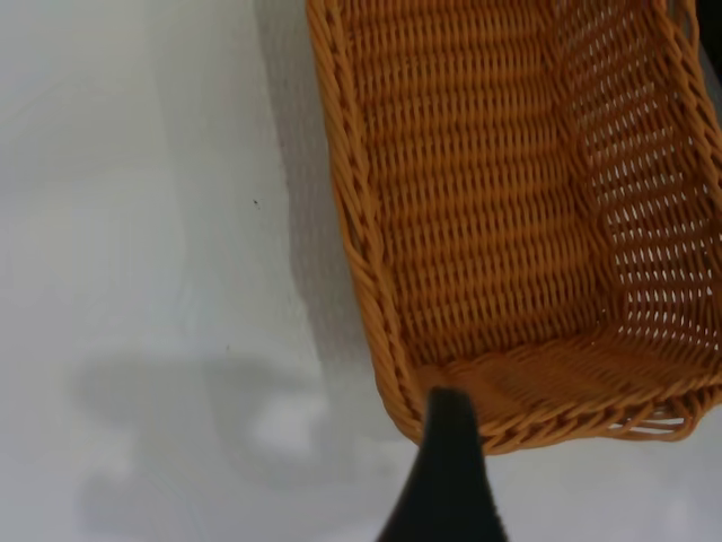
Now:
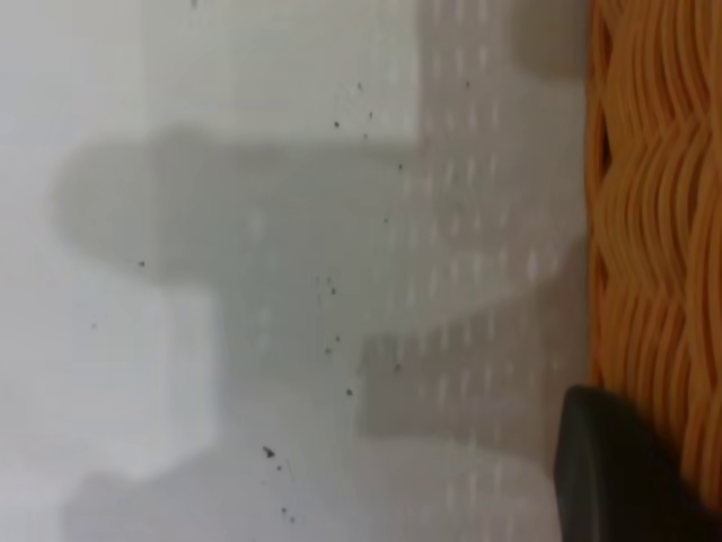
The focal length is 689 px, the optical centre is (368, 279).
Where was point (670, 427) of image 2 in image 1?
on the gripper
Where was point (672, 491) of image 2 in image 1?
on the gripper
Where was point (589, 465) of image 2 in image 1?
on the gripper
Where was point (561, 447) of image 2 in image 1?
on the gripper
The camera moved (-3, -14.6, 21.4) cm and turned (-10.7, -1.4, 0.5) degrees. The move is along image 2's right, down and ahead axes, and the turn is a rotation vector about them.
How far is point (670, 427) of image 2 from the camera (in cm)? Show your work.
In image 1: it moves with the camera, so can't triangulate
Depth by eye ≈ 10.8 cm
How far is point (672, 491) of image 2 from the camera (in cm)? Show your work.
In image 1: it moves with the camera, so can't triangulate
Depth by eye ≈ 9.4 cm
